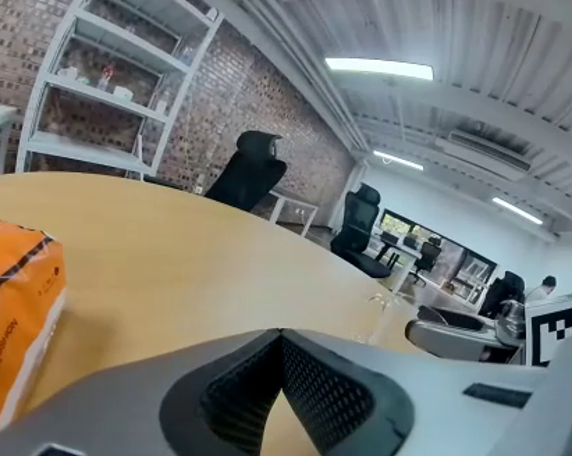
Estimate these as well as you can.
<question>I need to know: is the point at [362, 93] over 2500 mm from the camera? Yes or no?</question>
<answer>Yes.</answer>
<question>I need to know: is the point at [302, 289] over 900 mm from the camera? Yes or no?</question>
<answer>No.</answer>
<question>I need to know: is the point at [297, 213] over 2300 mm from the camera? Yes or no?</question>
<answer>Yes.</answer>
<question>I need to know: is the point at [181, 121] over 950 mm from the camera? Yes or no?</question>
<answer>Yes.</answer>
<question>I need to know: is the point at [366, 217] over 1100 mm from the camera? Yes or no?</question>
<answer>Yes.</answer>
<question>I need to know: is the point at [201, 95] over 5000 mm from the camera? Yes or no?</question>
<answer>No.</answer>
